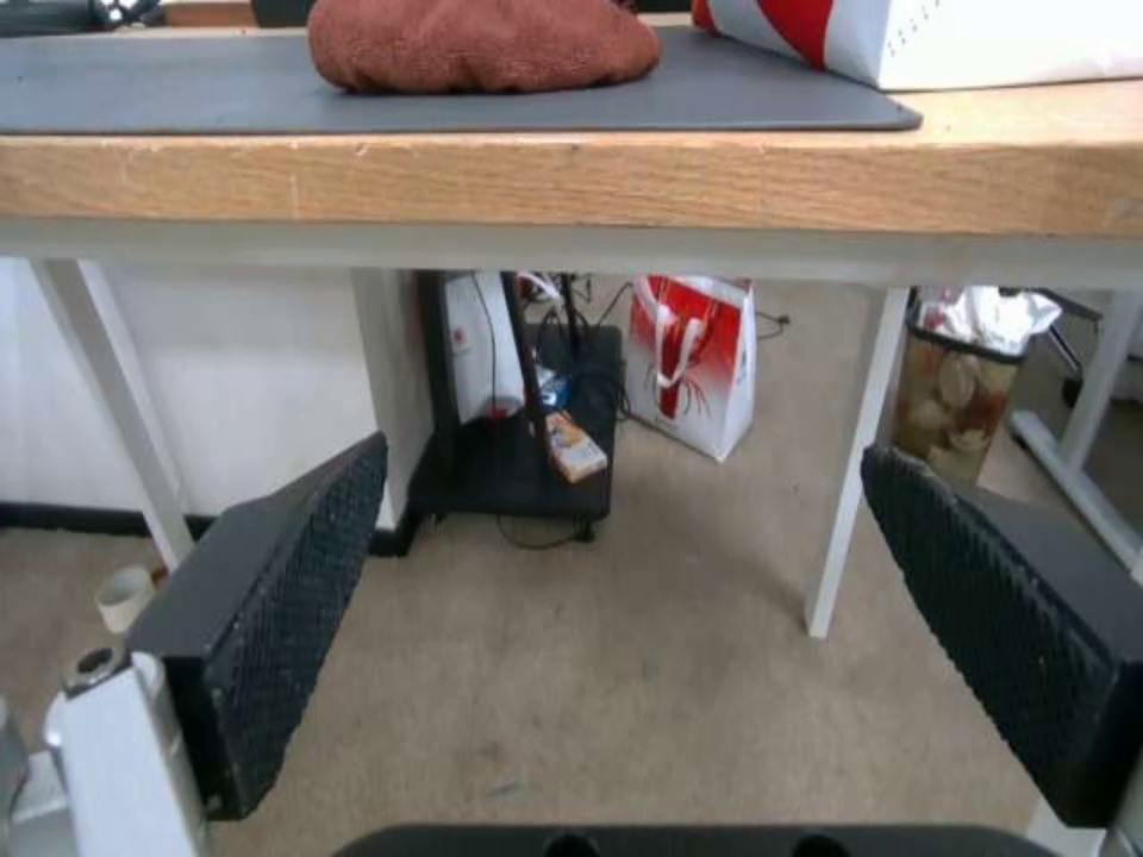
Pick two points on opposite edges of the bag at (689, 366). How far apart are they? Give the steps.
Real size ≈ 29.9 cm
Edges: (626, 363), (753, 370)
Apparent size = √((753 - 626)² + (370 - 363)²) = 127 px
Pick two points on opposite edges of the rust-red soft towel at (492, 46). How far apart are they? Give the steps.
Real size ≈ 15.5 cm
Edges: (310, 46), (659, 46)
Apparent size = 659 - 310 = 349 px
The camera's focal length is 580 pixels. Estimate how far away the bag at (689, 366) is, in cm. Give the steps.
Distance from the camera = focal length · real size / apparent size = 580 · 29.9 / 127 = 136.6 cm
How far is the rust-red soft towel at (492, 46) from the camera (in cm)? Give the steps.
Distance from the camera = focal length · real size / apparent size = 580 · 15.5 / 349 = 25.8 cm
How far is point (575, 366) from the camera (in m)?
1.478
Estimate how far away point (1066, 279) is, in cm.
19.4
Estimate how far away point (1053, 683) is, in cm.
7.6
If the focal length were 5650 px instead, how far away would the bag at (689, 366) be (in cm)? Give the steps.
Distance from the camera = focal length · real size / apparent size = 5650 · 29.9 / 127 = 1330.2 cm
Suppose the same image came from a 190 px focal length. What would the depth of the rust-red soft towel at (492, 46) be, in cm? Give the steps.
Distance from the camera = focal length · real size / apparent size = 190 · 15.5 / 349 = 8.4 cm
